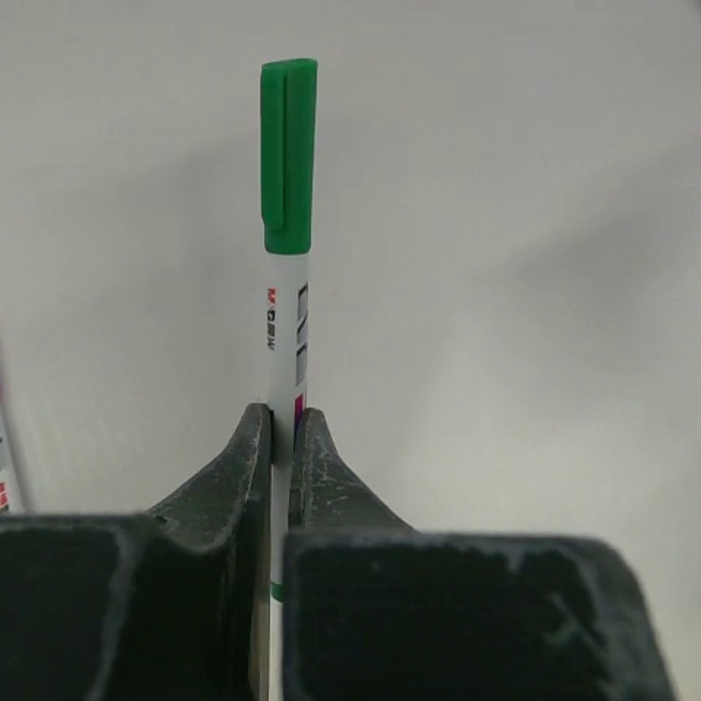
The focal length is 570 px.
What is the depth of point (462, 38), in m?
0.370
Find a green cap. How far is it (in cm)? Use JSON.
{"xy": [289, 81], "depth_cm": 11.4}
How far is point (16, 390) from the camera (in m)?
0.227
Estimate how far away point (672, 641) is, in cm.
27.3
